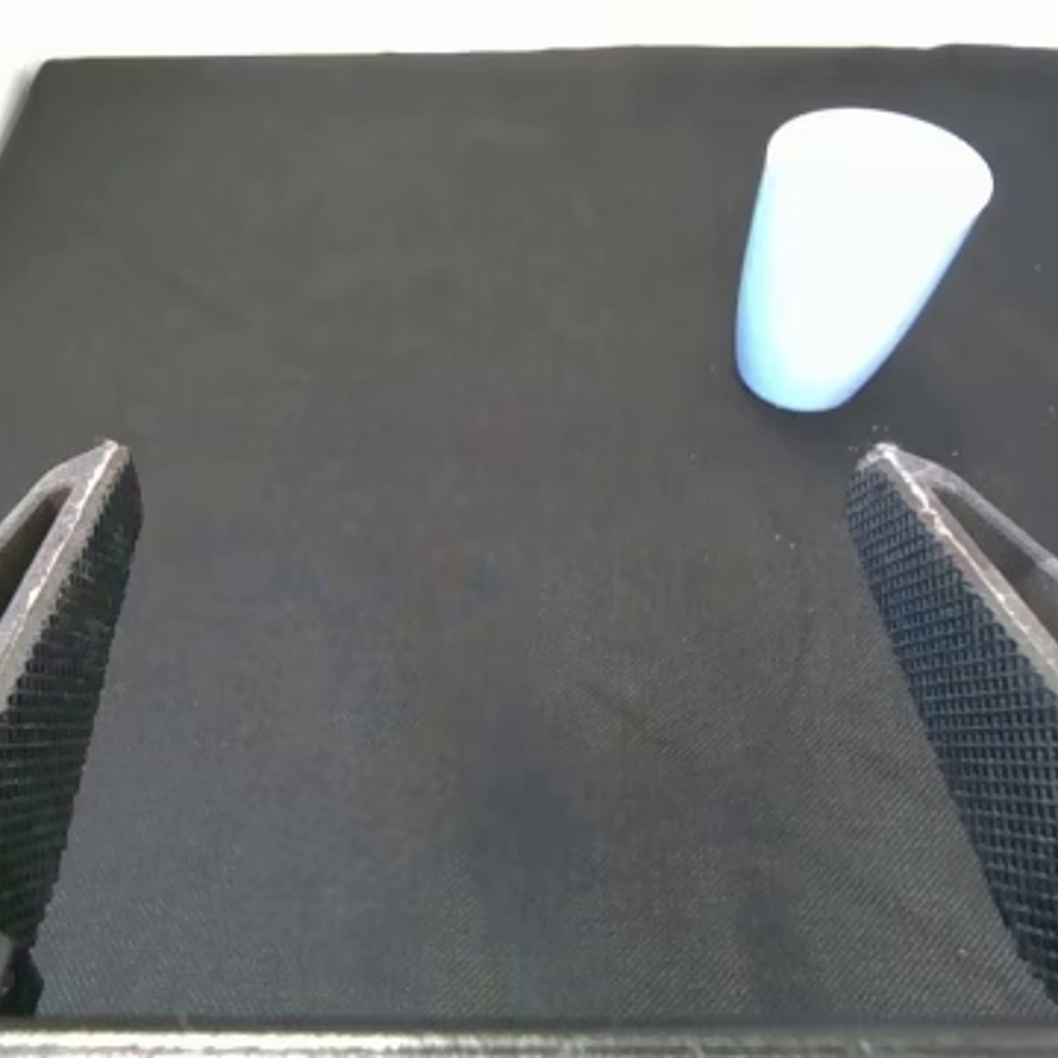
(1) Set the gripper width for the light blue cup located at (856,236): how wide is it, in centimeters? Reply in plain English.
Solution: The real-world width of the light blue cup located at (856,236) is close to 7.3 centimeters.
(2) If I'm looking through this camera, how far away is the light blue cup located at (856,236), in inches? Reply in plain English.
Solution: Looking through the camera, the light blue cup located at (856,236) is about 13.1 inches away.
